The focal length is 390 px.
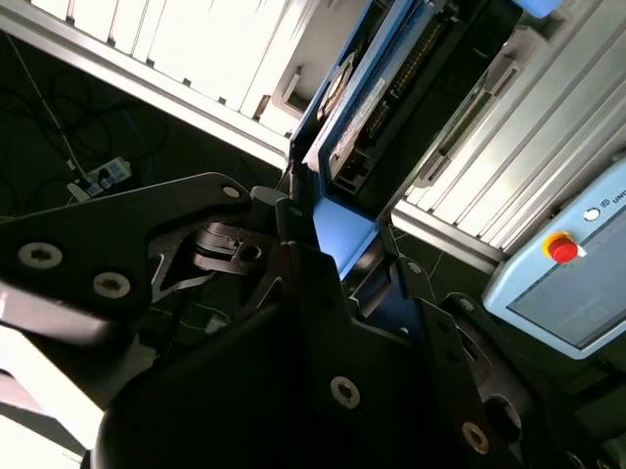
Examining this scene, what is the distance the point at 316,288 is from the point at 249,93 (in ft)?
1.209

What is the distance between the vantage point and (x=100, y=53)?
386mm

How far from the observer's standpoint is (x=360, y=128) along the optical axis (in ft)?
0.418

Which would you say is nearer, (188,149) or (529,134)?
(529,134)

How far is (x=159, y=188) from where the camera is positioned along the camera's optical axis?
0.094 metres

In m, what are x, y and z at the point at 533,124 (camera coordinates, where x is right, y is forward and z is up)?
(0.247, 0.427, 0.120)

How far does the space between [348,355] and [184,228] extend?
47 mm

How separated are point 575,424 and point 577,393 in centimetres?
237.9

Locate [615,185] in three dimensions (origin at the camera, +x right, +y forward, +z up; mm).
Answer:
(338, 426, 53)

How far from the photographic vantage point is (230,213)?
0.102m

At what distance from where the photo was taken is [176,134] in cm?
126.7

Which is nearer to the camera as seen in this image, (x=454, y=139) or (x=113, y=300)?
(x=113, y=300)

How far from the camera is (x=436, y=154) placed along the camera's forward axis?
1.383 feet

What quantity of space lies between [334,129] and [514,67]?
0.315 metres

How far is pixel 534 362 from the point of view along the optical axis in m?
1.829

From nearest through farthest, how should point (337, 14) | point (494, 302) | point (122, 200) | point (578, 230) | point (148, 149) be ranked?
point (122, 200)
point (337, 14)
point (578, 230)
point (494, 302)
point (148, 149)

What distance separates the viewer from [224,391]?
0.062 meters

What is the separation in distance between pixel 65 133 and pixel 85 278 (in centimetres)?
146.5

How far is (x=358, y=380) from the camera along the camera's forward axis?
0.224 ft

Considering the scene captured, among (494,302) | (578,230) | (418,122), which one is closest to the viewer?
(418,122)

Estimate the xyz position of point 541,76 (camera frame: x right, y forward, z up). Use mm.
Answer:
(241, 401, 163)

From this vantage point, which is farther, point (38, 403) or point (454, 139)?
point (454, 139)

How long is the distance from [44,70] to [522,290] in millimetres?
1402
